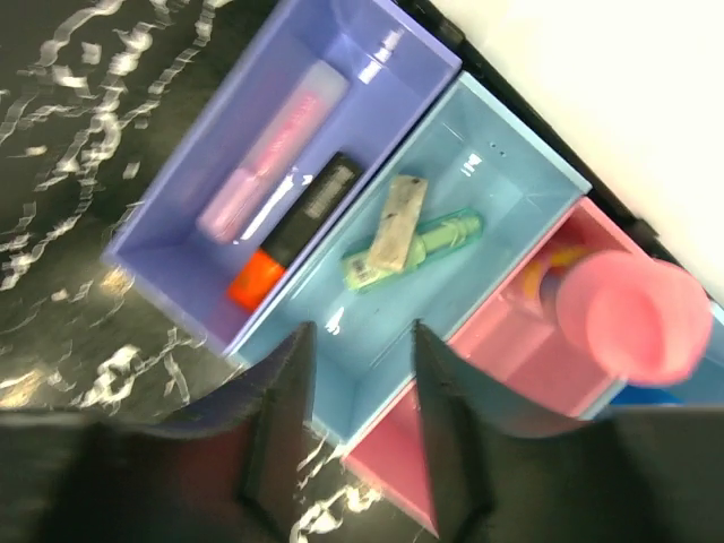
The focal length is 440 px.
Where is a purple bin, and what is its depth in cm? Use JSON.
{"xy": [194, 158], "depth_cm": 21.1}
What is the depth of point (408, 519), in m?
0.307
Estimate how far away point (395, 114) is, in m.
0.256
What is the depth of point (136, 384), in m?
0.293
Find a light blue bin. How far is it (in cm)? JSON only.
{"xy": [436, 296], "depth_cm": 27.0}
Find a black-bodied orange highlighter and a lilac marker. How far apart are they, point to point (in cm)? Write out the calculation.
Black-bodied orange highlighter: pixel (287, 233), depth ≈ 25.2 cm
Lilac marker: pixel (272, 153), depth ≈ 24.9 cm
Difference across the image ≈ 4.6 cm
Depth difference = 25.2 - 24.9 = 0.3 cm
Straight-line distance = √(difference across the image² + depth difference²) = √(4.6² + 0.3²) = 4.6 cm
